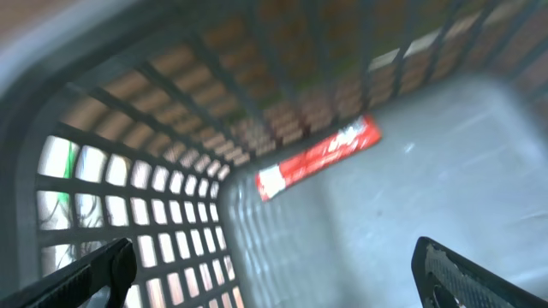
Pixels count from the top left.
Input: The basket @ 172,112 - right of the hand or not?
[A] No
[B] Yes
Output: A
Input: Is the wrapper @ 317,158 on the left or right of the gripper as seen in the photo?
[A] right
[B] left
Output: A
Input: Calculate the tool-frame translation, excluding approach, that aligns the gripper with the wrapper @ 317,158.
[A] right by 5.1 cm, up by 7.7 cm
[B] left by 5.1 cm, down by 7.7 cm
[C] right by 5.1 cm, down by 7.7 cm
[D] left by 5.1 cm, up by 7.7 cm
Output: C
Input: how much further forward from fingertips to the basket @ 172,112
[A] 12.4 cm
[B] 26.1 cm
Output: A
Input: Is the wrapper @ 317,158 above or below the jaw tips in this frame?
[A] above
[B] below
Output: A
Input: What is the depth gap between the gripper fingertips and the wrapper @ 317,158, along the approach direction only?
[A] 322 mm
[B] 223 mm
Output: B
